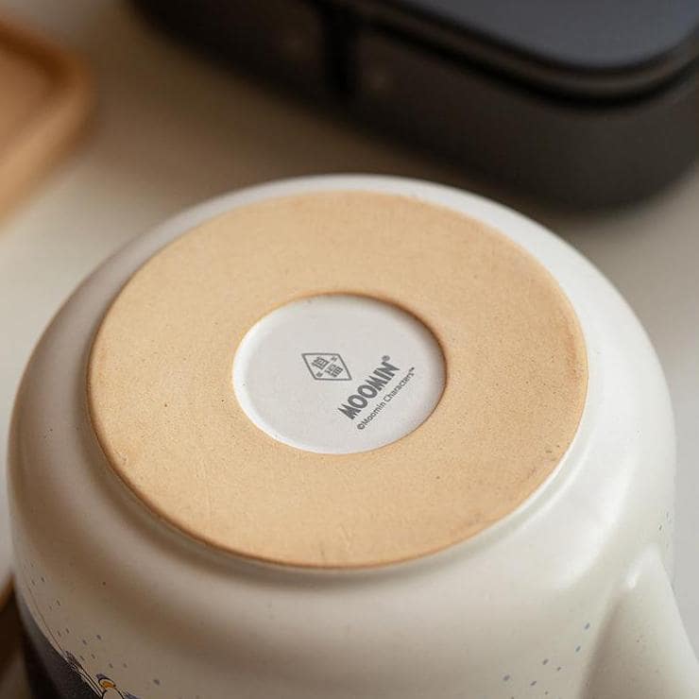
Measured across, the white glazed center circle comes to thirty-one millimetres.
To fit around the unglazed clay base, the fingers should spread seventy-two millimetres.
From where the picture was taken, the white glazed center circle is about two hundred eighty-one millimetres away.
